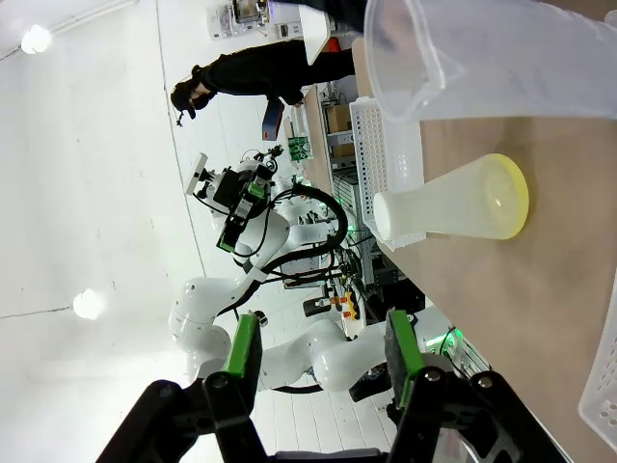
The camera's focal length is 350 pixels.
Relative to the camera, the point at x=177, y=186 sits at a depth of 3.9 m.
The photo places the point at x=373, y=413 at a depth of 3.1 m.
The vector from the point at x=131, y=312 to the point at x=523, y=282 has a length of 4.9 m.
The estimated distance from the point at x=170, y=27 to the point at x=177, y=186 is 1.9 m.
